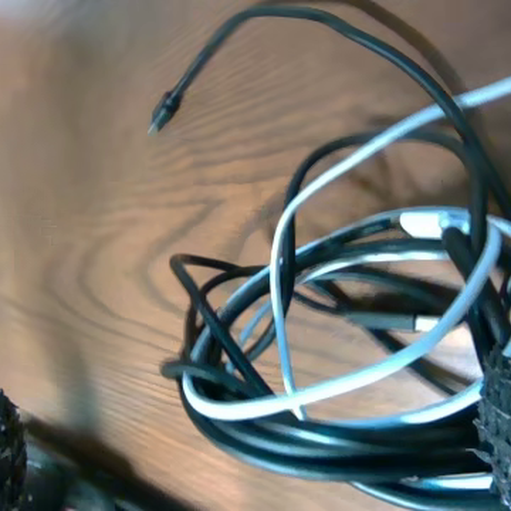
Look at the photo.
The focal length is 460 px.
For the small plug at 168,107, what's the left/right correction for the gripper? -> Left by 43 millimeters
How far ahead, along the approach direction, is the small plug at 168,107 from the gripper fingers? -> 228 millimeters
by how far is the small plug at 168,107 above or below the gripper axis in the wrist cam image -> Up by 35 millimeters
